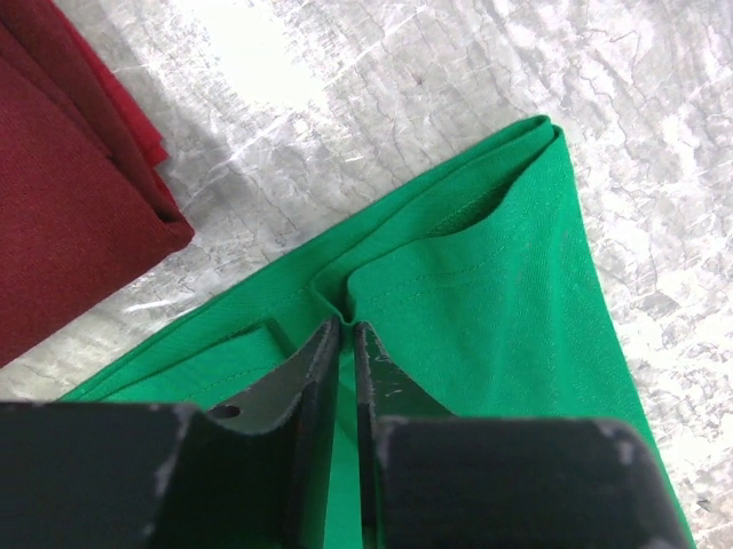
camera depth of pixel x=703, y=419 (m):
0.246
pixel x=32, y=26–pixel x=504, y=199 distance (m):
0.148
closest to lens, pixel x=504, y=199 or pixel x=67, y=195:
pixel x=67, y=195
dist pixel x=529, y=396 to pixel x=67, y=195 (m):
0.189
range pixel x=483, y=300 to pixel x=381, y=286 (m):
0.042
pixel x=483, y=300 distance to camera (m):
0.178
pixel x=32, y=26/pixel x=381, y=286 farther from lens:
pixel x=381, y=286
